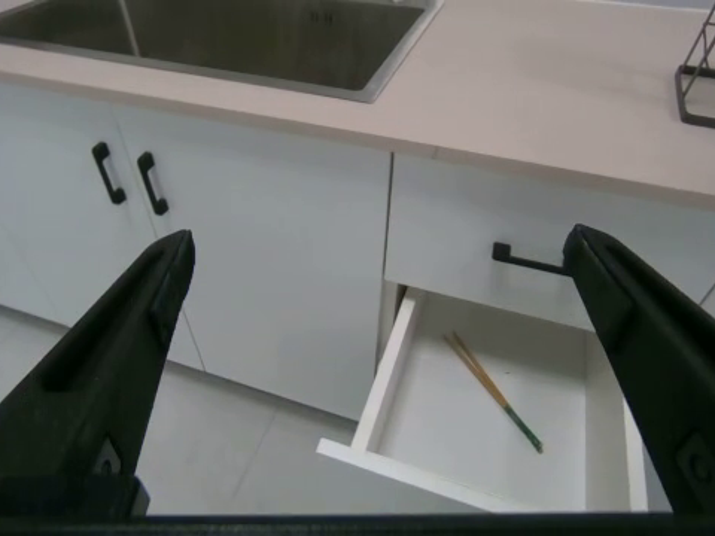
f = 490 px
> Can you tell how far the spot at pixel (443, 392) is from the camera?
The range from the camera to the spot at pixel (443, 392) is 76.5 cm.
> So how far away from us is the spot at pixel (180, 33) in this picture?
The depth of the spot at pixel (180, 33) is 100.9 cm.
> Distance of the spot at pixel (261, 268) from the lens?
The spot at pixel (261, 268) is at a depth of 75.5 cm.
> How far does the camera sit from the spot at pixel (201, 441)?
Along the camera's viewing axis, the spot at pixel (201, 441) is 102.9 cm out.
